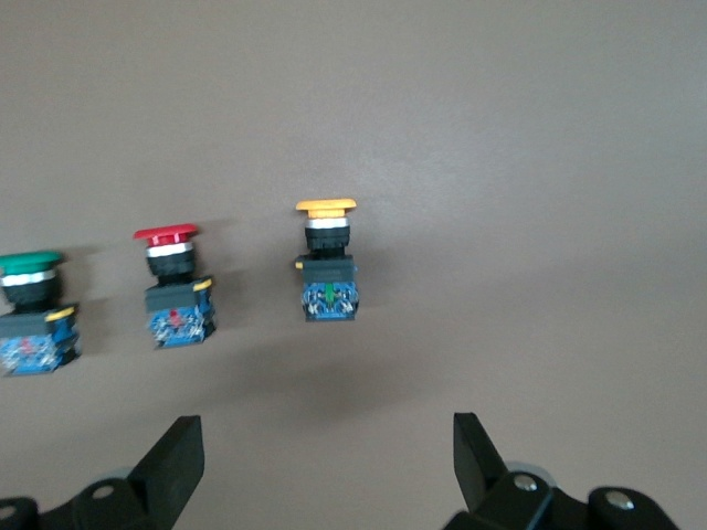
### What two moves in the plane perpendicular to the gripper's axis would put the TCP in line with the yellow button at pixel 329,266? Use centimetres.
0.5 cm to the left; 4.6 cm up

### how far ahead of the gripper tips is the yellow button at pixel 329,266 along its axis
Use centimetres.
12.5 cm

